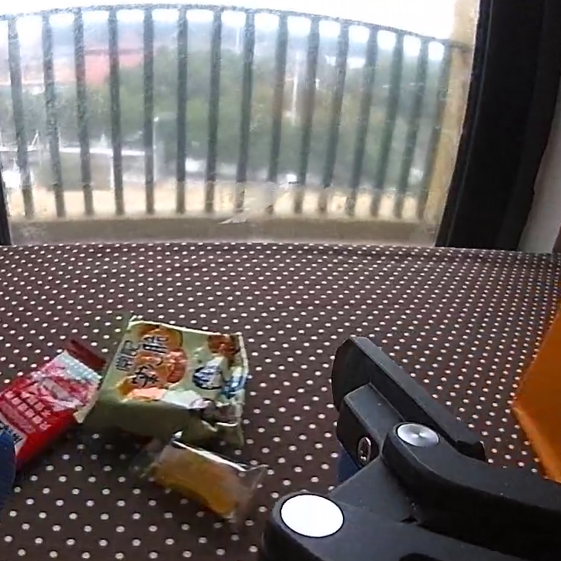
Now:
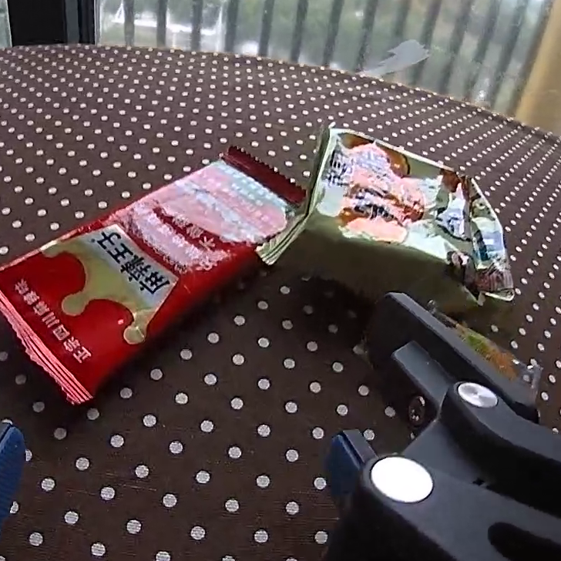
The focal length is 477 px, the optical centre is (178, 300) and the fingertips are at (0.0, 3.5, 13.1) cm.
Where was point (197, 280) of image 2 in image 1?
[38, 437]
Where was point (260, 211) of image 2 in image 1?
[82, 387]
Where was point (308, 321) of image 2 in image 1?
[109, 454]
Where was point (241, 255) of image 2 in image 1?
[65, 419]
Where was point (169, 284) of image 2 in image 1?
[22, 440]
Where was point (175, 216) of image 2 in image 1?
[28, 397]
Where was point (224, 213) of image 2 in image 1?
[58, 392]
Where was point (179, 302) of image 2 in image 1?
[29, 451]
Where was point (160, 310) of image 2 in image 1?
[20, 454]
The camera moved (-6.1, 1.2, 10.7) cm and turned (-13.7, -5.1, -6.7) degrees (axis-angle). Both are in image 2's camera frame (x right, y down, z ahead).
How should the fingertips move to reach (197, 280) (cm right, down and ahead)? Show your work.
Match in image 1: (38, 437)
Lens distortion: too large to triangulate
Estimated depth ≈ 14.3 cm
Right of the camera = (x - centre x) × depth / focal length = (197 - 178) × 14.3 / 477 = 0.6 cm
Down from the camera = (y - centre y) × depth / focal length = (280 - 300) × 14.3 / 477 = -0.6 cm
Offset = (right, down, depth) - fingertips = (0.6, -0.6, 14.3) - (0.0, 3.5, 13.1) = (0.6, -4.1, 1.2) cm
Between the fingers? no
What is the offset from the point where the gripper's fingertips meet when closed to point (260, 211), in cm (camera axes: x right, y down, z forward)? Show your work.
Match in image 1: (82, 387)
Lens distortion: small
With the camera's turn undone = (82, 387) rotated by (13.7, 5.1, 6.7) degrees = (124, 263)
Shift in x = 124 - 260 = -136 px
Pixels from centre = 124 - 178 = -54 px
Depth = (focal length × move right - pixels from centre × move ahead) / shift = (477 × (-6.1) - (-54) × 10.7) / (-136) = (-2909.7 - (-577.8)) / (-136) = -2331.9 / (-136) = 17.1 cm
Right of the camera = (x - centre x) × depth / focal length = (260 - 178) × 17.1 / 477 = 2.9 cm
Down from the camera = (y - centre y) × depth / focal length = (211 - 300) × 17.1 / 477 = -3.2 cm
Offset = (right, down, depth) - fingertips = (2.9, -3.2, 17.1) - (0.0, 3.5, 13.1) = (2.9, -6.7, 4.0) cm
Between the fingers? no
